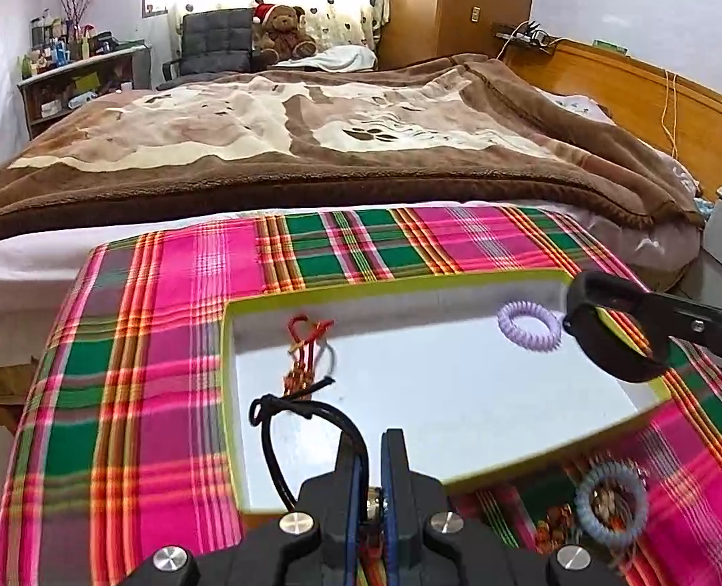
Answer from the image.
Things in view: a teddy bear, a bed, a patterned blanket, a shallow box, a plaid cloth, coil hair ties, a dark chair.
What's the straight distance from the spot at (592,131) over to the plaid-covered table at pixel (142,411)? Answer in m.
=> 1.16m
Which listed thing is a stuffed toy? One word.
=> Teddy
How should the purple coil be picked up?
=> Pinch its ring gently
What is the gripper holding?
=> A black cord loop
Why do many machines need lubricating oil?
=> It reduces friction and wear between moving parts.
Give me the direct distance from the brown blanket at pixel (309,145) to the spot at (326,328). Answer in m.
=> 0.58m
